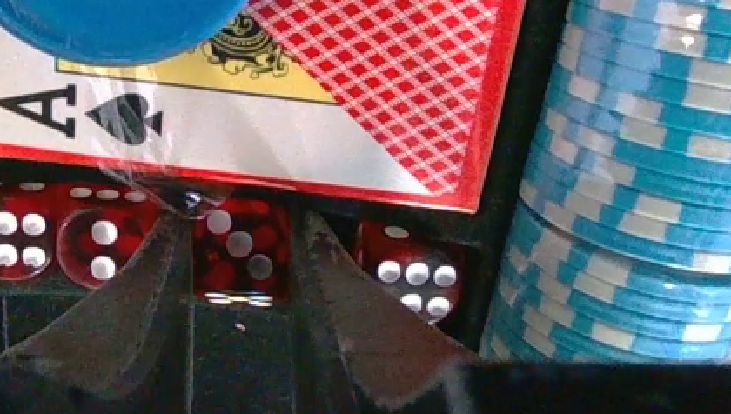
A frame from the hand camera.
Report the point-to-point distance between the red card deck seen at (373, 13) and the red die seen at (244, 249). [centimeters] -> 4.8cm
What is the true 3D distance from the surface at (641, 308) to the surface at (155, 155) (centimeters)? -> 7.9cm
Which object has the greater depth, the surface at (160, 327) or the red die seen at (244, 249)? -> the red die seen at (244, 249)
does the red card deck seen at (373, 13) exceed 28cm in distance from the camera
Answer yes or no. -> no
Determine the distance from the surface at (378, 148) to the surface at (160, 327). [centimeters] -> 5.2cm
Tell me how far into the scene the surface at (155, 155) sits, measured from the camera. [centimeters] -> 12.3cm
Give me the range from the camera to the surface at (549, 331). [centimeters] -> 12.8cm
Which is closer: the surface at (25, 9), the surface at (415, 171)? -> the surface at (25, 9)
